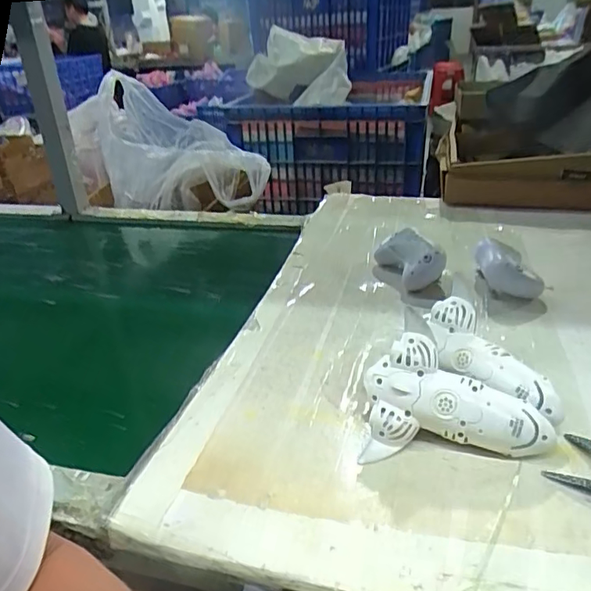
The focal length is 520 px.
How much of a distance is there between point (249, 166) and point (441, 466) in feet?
2.939

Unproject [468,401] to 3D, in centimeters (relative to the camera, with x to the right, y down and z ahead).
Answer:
(14.3, 8.7, 43.1)

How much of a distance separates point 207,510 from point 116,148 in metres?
1.053

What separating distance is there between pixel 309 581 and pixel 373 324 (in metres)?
0.339

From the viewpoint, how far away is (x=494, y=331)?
630 mm

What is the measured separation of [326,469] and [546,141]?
89.9 cm

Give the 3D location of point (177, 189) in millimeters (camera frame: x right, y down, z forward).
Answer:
(-294, -265, 1309)

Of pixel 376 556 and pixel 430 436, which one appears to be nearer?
pixel 376 556

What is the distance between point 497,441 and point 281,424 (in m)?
0.192

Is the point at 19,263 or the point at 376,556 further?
the point at 19,263

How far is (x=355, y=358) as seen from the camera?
585mm

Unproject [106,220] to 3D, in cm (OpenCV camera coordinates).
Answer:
(-39.8, -15.9, 110.4)

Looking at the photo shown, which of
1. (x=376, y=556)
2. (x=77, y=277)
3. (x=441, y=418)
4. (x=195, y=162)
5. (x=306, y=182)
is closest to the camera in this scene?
(x=376, y=556)

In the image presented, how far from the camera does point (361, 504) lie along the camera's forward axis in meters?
0.406

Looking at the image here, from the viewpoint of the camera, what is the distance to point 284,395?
535 millimetres

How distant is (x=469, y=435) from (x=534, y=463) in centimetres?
6.1

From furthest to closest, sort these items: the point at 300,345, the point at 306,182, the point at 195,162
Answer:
1. the point at 306,182
2. the point at 195,162
3. the point at 300,345

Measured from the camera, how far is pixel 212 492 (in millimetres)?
422

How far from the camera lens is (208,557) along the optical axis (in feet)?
1.225

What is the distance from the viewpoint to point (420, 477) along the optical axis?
426mm

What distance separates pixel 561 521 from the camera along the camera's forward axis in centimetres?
38.5

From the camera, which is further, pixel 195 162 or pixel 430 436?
pixel 195 162

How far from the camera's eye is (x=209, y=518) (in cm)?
39.7
